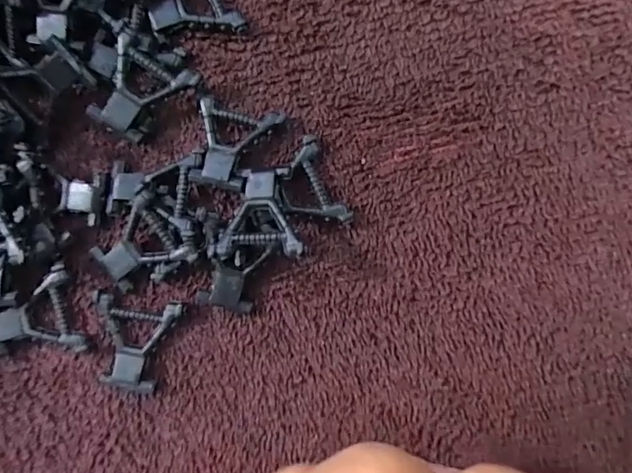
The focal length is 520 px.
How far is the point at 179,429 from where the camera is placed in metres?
0.115

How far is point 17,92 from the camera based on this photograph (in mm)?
108

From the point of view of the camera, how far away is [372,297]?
0.375ft

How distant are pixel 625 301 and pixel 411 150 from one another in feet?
0.189

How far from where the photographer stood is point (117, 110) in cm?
10.9

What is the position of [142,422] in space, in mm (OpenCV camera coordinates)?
(-38, 41, 114)

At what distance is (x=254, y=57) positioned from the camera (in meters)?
0.115

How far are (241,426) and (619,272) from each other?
0.090 metres

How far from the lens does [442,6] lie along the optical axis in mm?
114

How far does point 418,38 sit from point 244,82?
0.131 ft

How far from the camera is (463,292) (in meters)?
0.114

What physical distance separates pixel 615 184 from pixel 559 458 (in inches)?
2.43

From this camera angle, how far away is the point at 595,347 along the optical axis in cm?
11.4

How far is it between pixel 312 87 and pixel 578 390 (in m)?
0.089

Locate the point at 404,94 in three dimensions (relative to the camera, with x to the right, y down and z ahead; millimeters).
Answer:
(20, -31, 114)

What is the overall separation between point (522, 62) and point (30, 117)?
10.7cm

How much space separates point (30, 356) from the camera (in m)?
0.114

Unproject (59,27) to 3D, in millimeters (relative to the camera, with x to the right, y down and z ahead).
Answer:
(-53, -43, 107)
